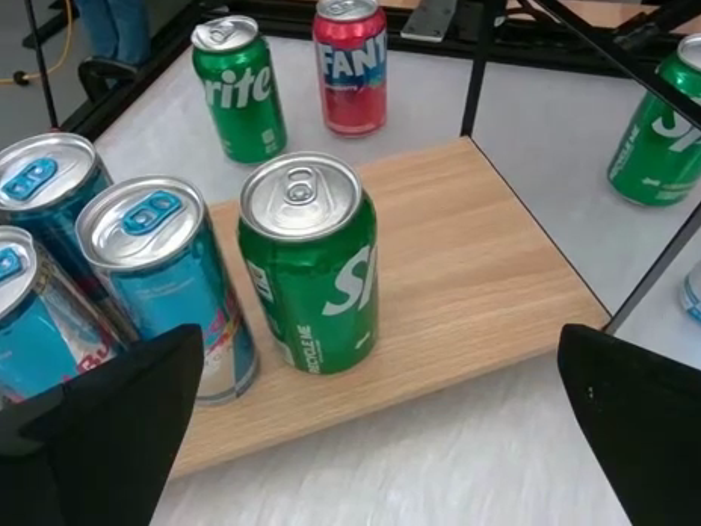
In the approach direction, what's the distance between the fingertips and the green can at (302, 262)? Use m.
I'd say 0.098 meters.
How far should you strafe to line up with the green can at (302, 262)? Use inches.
0.9 inches to the left, approximately.
